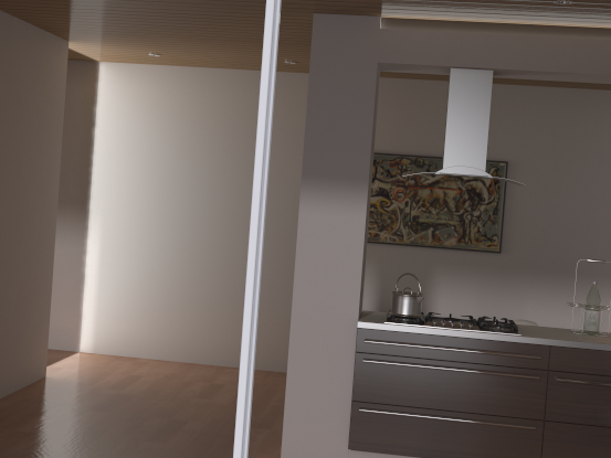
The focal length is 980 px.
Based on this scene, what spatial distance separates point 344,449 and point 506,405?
99cm

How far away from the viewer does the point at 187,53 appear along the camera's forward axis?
7977 mm

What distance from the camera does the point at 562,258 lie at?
8556mm

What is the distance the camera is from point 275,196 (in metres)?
8.82

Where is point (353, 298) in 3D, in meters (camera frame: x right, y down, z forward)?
(0.28, 0.41, 5.82)

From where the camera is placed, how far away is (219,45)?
7.41 metres

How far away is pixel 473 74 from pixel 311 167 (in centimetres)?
110

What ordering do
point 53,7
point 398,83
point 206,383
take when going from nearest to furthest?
1. point 53,7
2. point 206,383
3. point 398,83

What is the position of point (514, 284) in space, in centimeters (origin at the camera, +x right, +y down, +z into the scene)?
(182, 48, 861)

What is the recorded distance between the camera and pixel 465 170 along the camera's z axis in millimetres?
5789

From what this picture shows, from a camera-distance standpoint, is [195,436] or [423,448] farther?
[195,436]

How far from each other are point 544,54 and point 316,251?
1738 millimetres

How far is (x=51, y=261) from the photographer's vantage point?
776 cm

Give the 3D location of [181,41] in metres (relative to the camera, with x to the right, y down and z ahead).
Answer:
(-0.93, -1.41, 7.31)

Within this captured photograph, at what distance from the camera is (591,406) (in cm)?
561

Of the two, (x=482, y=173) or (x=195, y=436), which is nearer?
(x=482, y=173)

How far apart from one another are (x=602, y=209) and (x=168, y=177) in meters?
3.84

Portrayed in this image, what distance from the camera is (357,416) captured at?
5760 millimetres

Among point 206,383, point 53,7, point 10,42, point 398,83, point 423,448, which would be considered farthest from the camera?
point 398,83

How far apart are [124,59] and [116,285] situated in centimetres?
207

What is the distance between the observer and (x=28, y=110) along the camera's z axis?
7.05 meters

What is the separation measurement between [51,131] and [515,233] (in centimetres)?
402
